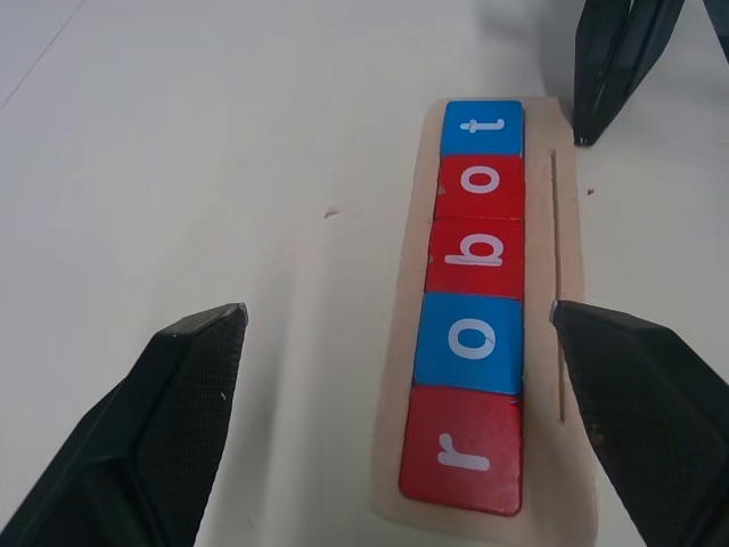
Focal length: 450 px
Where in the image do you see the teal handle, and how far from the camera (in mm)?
This image doesn't seem to have a teal handle in it.
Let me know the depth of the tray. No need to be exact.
About 146 millimetres from the camera.
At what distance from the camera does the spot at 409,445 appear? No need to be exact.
Roughly 114 millimetres from the viewpoint.
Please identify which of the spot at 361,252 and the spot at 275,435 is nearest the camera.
That's the spot at 275,435.
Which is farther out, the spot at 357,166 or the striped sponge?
I can't answer that: there isn't a striped sponge in the photo.
